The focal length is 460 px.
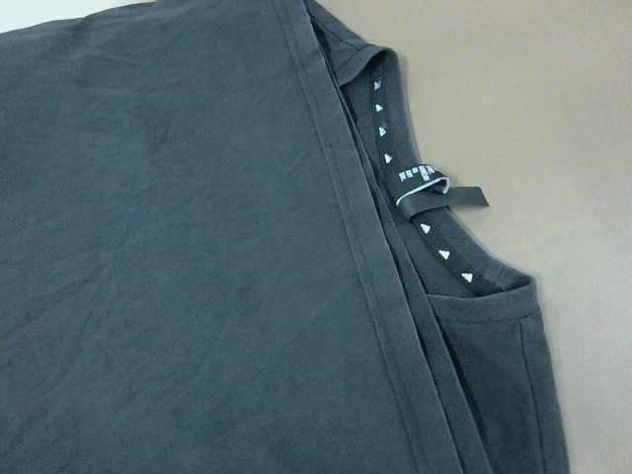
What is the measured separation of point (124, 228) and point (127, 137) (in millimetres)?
73

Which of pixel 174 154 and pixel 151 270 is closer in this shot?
pixel 151 270

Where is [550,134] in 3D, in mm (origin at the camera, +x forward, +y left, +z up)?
(294, -150, 65)

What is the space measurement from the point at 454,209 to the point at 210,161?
169 millimetres

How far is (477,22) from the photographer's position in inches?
13.19

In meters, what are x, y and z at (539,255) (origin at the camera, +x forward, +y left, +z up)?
(0.268, -0.131, -0.011)

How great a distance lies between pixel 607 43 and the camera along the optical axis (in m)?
0.31

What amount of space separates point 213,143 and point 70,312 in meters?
0.15

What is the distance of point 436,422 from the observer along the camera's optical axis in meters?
0.24

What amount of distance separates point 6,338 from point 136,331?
0.09 metres

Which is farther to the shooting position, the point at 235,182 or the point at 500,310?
the point at 235,182

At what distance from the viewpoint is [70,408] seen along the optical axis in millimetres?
275

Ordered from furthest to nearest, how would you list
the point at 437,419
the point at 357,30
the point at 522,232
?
the point at 357,30, the point at 522,232, the point at 437,419

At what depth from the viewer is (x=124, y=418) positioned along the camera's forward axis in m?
0.27

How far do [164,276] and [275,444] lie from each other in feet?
0.41

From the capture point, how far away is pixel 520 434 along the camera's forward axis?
0.764 feet

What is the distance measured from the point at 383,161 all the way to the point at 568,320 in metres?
0.14

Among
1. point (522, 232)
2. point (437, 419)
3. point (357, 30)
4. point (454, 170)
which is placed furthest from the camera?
point (357, 30)

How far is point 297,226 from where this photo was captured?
0.961ft

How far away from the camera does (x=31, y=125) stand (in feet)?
1.17

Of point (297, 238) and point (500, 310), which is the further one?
point (297, 238)

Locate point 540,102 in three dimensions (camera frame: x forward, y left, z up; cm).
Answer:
(30.3, -14.8, 8.9)

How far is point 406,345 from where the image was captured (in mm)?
254
